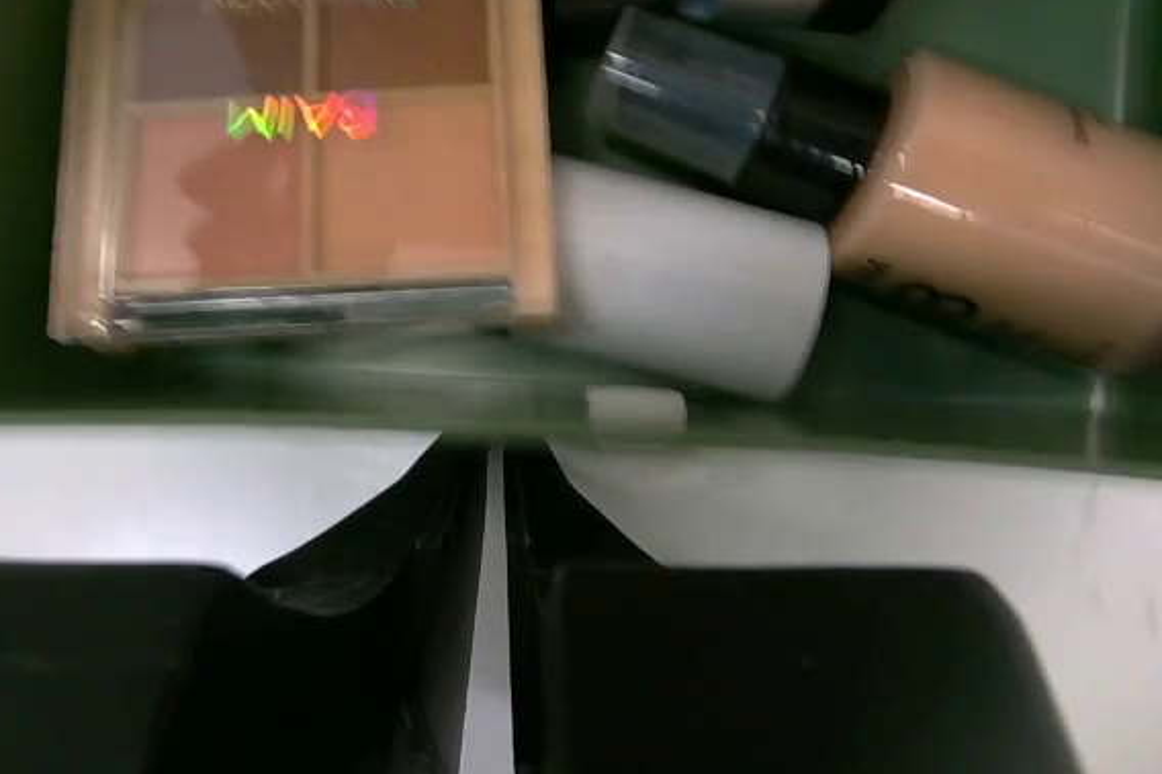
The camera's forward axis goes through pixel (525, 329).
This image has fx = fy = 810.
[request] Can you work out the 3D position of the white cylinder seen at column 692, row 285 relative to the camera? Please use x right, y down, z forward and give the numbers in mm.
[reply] 24, -6, 117
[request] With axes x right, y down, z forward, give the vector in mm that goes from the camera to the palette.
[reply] -31, -26, 113
